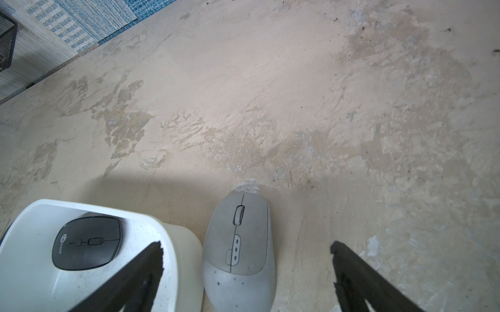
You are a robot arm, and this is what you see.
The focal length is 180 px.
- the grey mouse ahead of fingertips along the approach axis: 41 mm.
